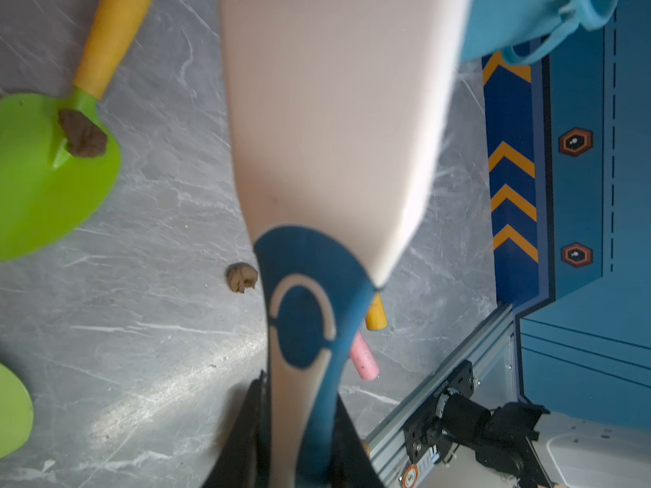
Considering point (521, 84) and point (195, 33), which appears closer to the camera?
point (195, 33)

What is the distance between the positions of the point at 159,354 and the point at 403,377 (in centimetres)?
35.8

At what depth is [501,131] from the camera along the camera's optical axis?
610mm

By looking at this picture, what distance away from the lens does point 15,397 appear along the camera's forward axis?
0.505 ft

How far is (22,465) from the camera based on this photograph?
0.165 m

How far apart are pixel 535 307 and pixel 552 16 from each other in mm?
574

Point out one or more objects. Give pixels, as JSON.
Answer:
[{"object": "white-and-blue brush", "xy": [301, 330]}]

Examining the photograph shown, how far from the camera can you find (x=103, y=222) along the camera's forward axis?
184 mm

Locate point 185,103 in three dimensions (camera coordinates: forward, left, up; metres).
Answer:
(0.214, 0.117, 0.109)

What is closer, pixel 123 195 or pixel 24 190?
pixel 24 190

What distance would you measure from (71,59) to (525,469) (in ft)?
2.032

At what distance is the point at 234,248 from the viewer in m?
0.249

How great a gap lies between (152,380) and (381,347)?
292 mm

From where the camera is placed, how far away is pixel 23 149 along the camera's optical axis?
151mm

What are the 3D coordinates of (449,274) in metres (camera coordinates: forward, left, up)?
(0.509, -0.213, -0.050)

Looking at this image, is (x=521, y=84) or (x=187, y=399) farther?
(x=521, y=84)

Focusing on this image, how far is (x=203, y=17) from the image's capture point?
0.219 m

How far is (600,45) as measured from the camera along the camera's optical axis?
0.484m
